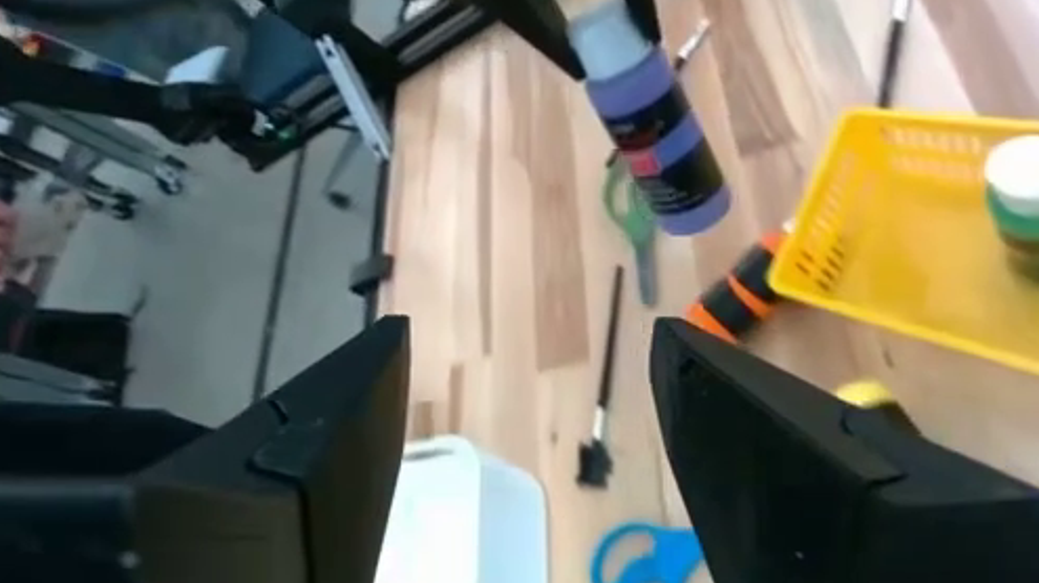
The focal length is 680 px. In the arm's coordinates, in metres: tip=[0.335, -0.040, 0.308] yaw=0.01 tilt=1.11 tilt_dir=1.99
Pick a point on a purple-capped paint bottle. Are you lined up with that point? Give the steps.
Purple-capped paint bottle: at (639, 99)
Going straight down, the gripper lands at: (920, 570)
Gap right in the image ≈ -0.010 m
Gap up in the image ≈ 0.136 m
Image right, in the arm's axes = (cos(yaw), sin(yaw)) = (cos(0.01), sin(0.01)) = (1.000, 0.010)
Image up, in the arm's axes = (-sin(yaw), cos(yaw)) = (-0.010, 1.000)
Move = gap right × image right + gap up × image up = -0.010 × (1.000, 0.010) + 0.136 × (-0.010, 1.000) = (-0.011, 0.136) m
New position = tip + move = (0.335, -0.040) + (-0.011, 0.136) = (0.324, 0.096) m
Length of the move = √((-0.011)² + 0.136²) = 0.136 m
Lined up (within 0.02 m)? 0.136 ≥ 0.02, so no
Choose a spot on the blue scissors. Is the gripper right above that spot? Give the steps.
Blue scissors: at (662, 569)
Going straight down, the gripper lands at: (920, 570)
Gap right in the image ≈ -0.128 m
Gap up in the image ≈ 0.012 m
Image right, in the arm's axes = (cos(yaw), sin(yaw)) = (cos(0.01), sin(0.01)) = (1.000, 0.010)
Image up, in the arm's axes = (-sin(yaw), cos(yaw)) = (-0.010, 1.000)
Move = gap right × image right + gap up × image up = -0.128 × (1.000, 0.010) + 0.012 × (-0.010, 1.000) = (-0.128, 0.011) m
New position = tip + move = (0.335, -0.040) + (-0.128, 0.011) = (0.207, -0.029) m
Length of the move = √((-0.128)² + 0.011²) = 0.128 m
Lined up (within 0.02 m)? 0.128 ≥ 0.02, so no
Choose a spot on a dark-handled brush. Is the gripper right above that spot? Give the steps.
Dark-handled brush: at (597, 462)
Going straight down, the gripper lands at: (920, 570)
Gap right in the image ≈ -0.162 m
Gap up in the image ≈ 0.079 m
Image right, in the arm's axes = (cos(yaw), sin(yaw)) = (cos(0.01), sin(0.01)) = (1.000, 0.010)
Image up, in the arm's axes = (-sin(yaw), cos(yaw)) = (-0.010, 1.000)
Move = gap right × image right + gap up × image up = -0.162 × (1.000, 0.010) + 0.079 × (-0.010, 1.000) = (-0.163, 0.077) m
New position = tip + move = (0.335, -0.040) + (-0.163, 0.077) = (0.172, 0.037) m
Length of the move = √((-0.163)² + 0.077²) = 0.180 m
Lined up (within 0.02 m)? 0.180 ≥ 0.02, so no
